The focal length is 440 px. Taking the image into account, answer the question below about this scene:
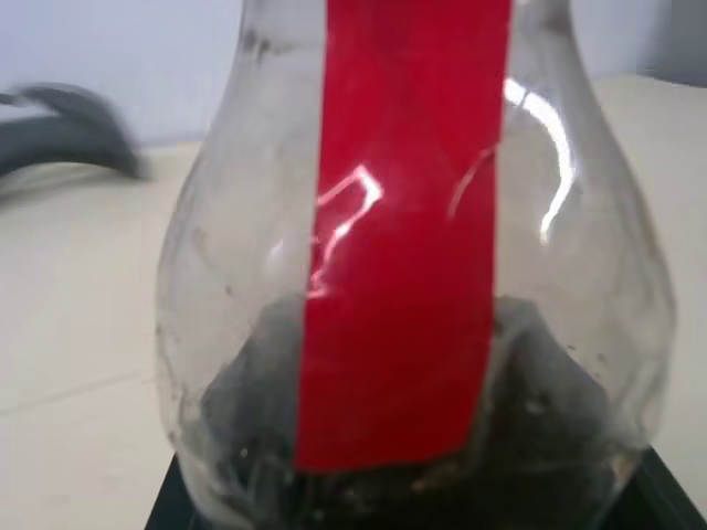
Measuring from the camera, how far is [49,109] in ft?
1.209

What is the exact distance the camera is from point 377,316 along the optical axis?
105 mm

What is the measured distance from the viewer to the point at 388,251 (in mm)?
116

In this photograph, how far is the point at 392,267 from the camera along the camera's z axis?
0.113m

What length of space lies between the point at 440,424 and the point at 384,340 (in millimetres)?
22

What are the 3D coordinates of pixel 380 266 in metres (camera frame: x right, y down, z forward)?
(0.007, 0.000, 0.114)

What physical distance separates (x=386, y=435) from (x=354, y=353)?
0.020 m

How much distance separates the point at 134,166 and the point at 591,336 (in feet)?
1.358

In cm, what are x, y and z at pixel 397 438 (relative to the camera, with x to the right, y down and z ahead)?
(0.9, 3.5, 8.8)

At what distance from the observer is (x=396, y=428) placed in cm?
8.9

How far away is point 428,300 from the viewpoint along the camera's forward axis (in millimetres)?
109

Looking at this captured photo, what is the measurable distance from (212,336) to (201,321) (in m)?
0.013

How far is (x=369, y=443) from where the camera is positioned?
3.50 inches

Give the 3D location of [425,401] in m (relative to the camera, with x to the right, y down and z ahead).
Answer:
(0.015, 0.028, 0.092)

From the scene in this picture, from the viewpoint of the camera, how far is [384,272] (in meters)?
0.113

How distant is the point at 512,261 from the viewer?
0.169 meters
